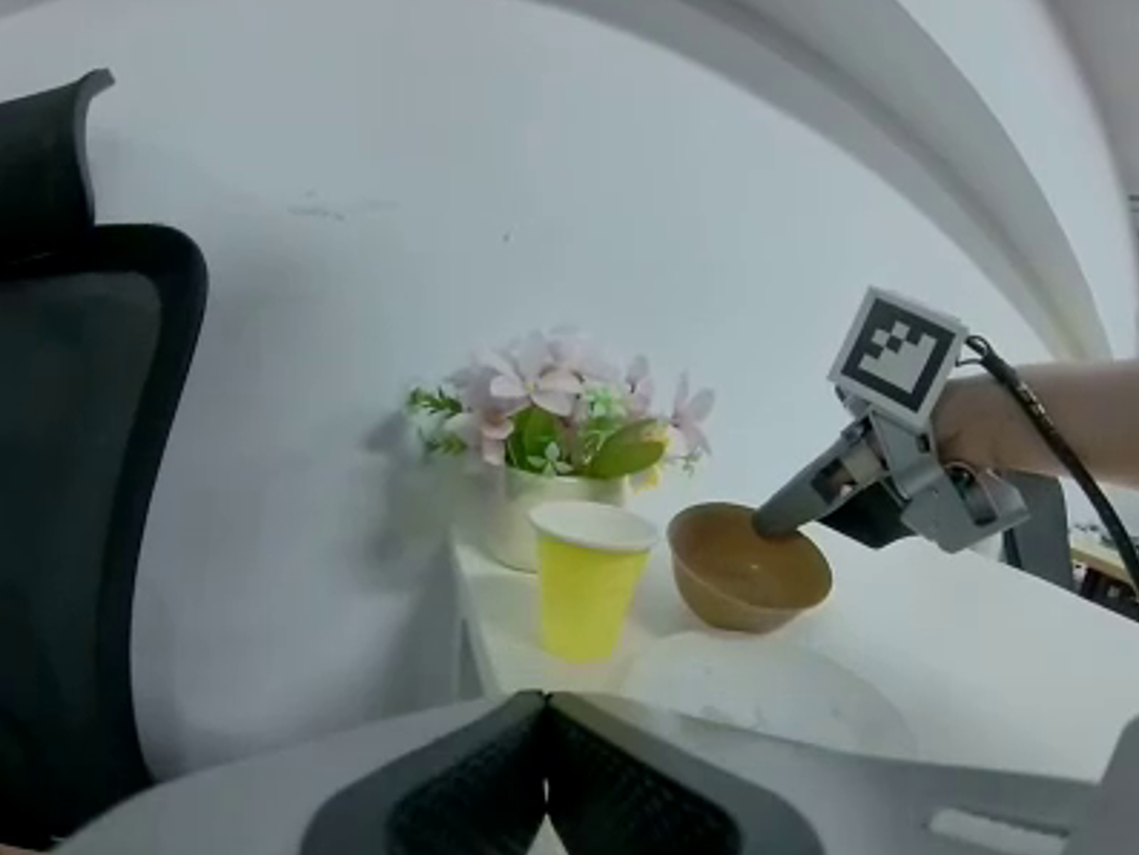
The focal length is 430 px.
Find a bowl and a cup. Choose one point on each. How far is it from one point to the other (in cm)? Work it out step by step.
Bowl: at (744, 575), depth ≈ 30.4 cm
Cup: at (592, 580), depth ≈ 22.2 cm
Gap across the image ≈ 12.7 cm
Depth gap = 30.4 − 22.2 = 8.2 cm
Distance = √(gap across the image² + depth gap²) = √(12.7² + 8.2²) = 15.1 cm
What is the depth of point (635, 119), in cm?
38.4
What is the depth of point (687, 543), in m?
0.302
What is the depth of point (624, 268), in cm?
42.3
